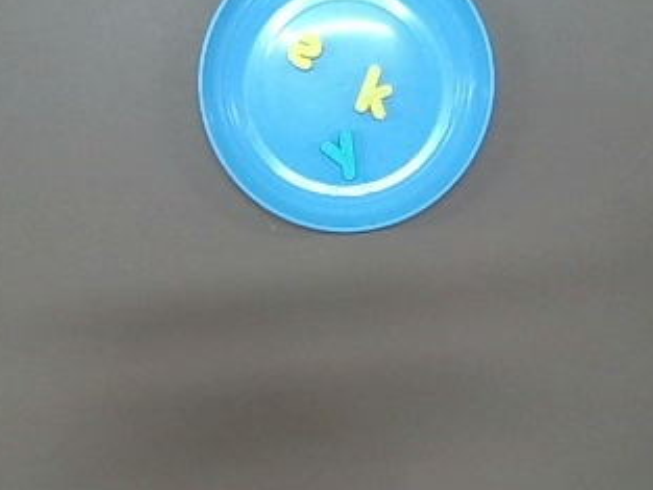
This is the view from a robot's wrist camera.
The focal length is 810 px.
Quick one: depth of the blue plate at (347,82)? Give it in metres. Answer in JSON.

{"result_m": 0.556}

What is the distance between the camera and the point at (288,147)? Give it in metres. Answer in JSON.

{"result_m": 0.561}

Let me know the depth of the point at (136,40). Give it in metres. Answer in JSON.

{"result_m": 0.554}

